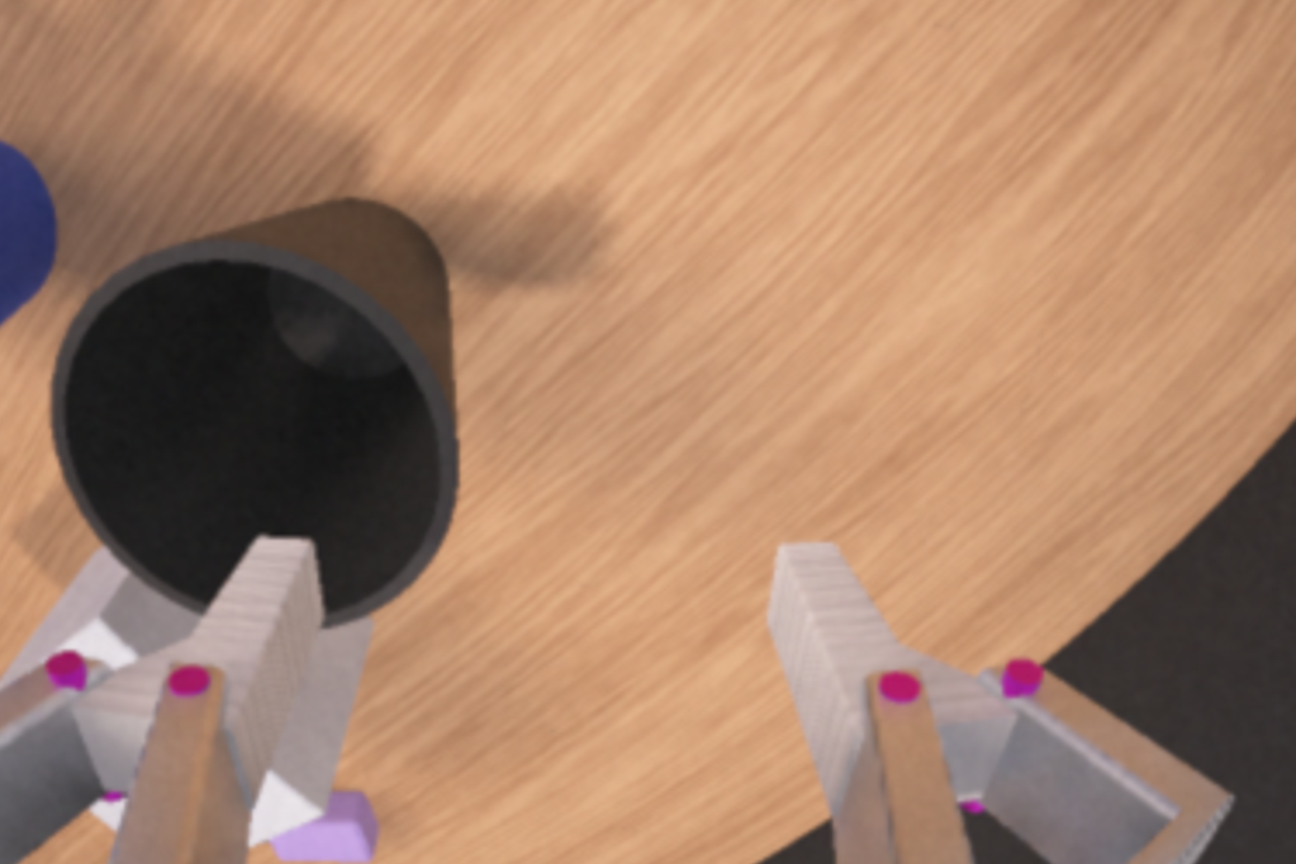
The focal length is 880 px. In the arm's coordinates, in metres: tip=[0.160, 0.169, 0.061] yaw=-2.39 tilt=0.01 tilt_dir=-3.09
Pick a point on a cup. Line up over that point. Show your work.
Cup: at (267, 406)
Going straight down, the gripper lands at: (544, 313)
Offset right in the picture: about -0.065 m
Offset up in the picture: about -0.014 m
Picture right, in the arm's axes = (cos(yaw), sin(yaw)) = (cos(-2.39), sin(-2.39)) = (-0.731, -0.683)
Picture up, in the arm's axes = (-sin(yaw), cos(yaw)) = (0.683, -0.731)
Move = offset right * picture right + offset up * picture up = -0.065 * (-0.731, -0.683) + (-0.014) * (0.683, -0.731) = (0.038, 0.055) m
Goal = tip + move = (0.160, 0.169) + (0.038, 0.055) = (0.198, 0.224) m
Distance to move = sqrt(0.038^2 + 0.055^2) = 0.067 m
Lined up before the move (within 0.02 m)? 0.067 >= 0.02, so no
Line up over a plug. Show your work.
Plug: at (333, 831)
Going straight down, the gripper lands at: (544, 313)
Offset right in the picture: about -0.072 m
Offset up in the picture: about -0.185 m
Picture right, in the arm's axes = (cos(yaw), sin(yaw)) = (cos(-2.39), sin(-2.39)) = (-0.731, -0.683)
Picture up, in the arm's axes = (-sin(yaw), cos(yaw)) = (0.683, -0.731)
Move = offset right * picture right + offset up * picture up = -0.072 * (-0.731, -0.683) + (-0.185) * (0.683, -0.731) = (-0.074, 0.184) m
Goal = tip + move = (0.160, 0.169) + (-0.074, 0.184) = (0.086, 0.353) m
Distance to move = sqrt((-0.074)^2 + 0.184^2) = 0.198 m
Lined up before the move (within 0.02 m)? 0.198 >= 0.02, so no
